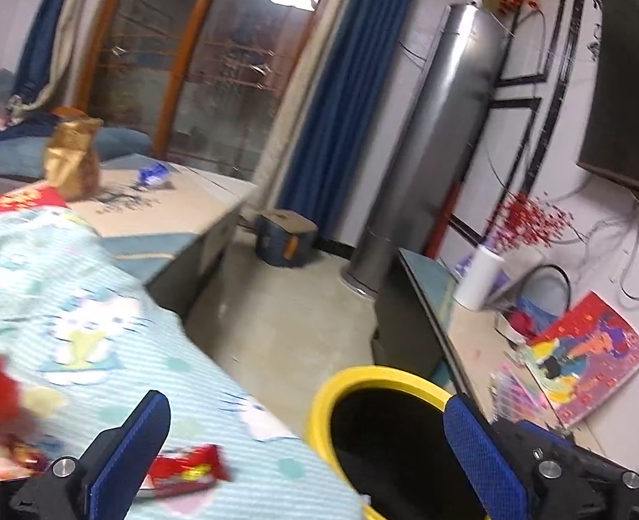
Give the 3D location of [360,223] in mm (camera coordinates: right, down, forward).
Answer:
(267, -237, 2194)

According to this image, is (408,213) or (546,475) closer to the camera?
(546,475)

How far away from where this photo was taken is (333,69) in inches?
68.91

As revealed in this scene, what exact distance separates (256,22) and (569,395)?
258.0 centimetres

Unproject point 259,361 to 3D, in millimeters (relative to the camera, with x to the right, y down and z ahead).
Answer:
(-205, 345, 1120)

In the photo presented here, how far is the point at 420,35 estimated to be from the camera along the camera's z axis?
172.6cm

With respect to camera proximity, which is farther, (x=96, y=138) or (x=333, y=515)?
(x=96, y=138)

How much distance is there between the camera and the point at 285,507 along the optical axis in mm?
169

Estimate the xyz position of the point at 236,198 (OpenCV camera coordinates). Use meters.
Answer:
(-0.324, -0.247, 1.298)

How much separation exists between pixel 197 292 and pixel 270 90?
1.564m

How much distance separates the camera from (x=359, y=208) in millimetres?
2161

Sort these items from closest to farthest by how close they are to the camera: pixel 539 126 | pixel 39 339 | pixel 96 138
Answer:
pixel 39 339 → pixel 96 138 → pixel 539 126

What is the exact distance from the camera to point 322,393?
34.3cm

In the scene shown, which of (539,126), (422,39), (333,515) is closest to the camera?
(333,515)

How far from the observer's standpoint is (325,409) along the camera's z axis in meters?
0.325

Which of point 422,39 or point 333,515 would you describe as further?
point 422,39

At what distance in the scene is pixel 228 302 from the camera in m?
1.377

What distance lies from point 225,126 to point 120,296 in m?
2.207

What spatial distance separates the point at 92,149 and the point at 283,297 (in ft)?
3.420

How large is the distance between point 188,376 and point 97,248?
0.219 meters

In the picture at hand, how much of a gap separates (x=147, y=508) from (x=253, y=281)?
149.6cm

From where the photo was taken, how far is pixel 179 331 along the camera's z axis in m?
0.303

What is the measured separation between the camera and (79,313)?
0.813 ft
